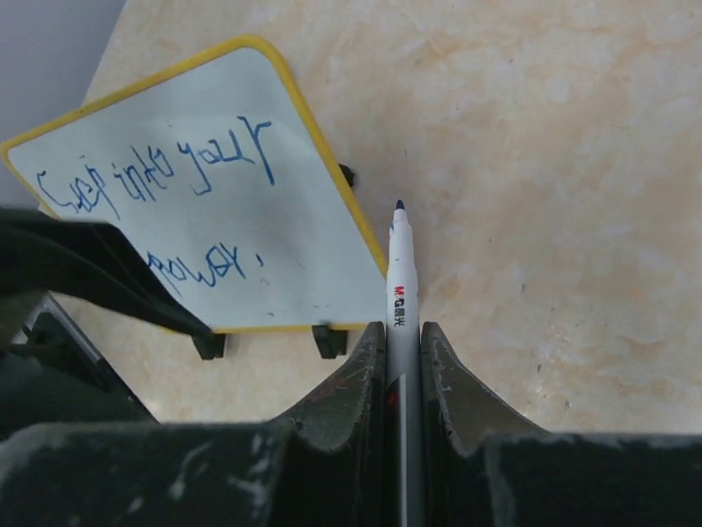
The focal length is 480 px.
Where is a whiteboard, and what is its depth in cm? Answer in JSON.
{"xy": [193, 161], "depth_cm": 31.0}
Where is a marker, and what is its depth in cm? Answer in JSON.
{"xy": [399, 323], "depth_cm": 13.7}
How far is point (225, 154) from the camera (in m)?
0.296
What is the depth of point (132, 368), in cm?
53.5
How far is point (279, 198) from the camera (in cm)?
30.6
